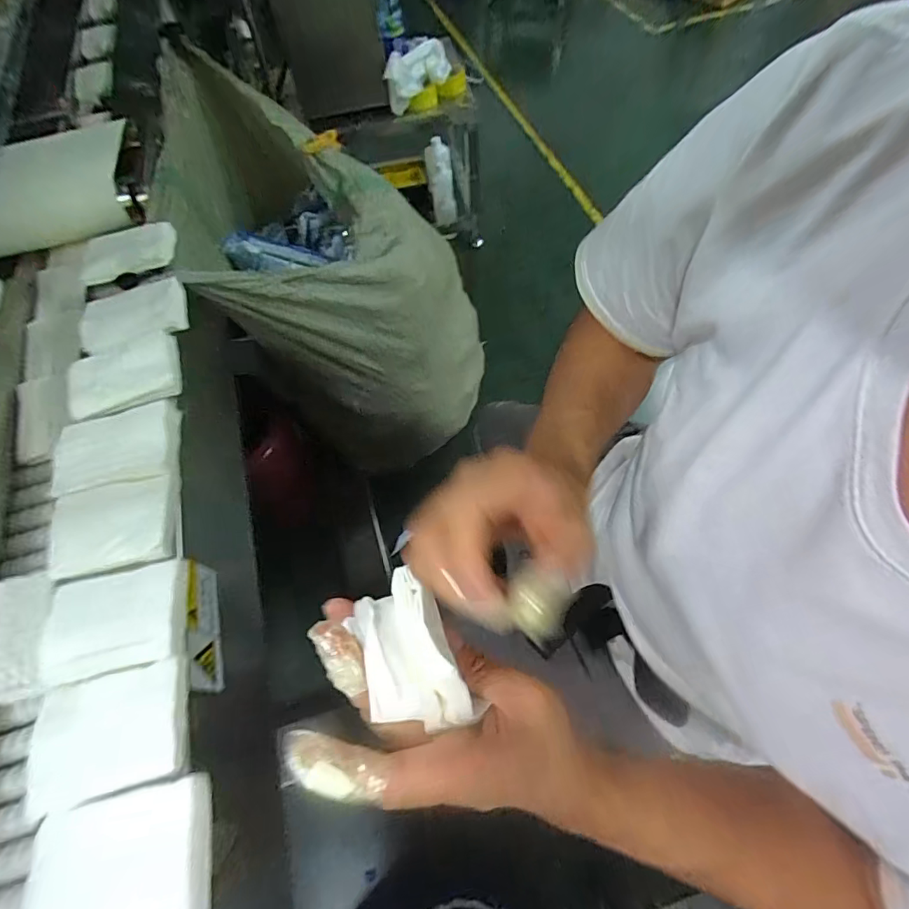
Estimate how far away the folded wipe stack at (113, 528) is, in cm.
40.3
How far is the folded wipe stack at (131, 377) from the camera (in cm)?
47.0
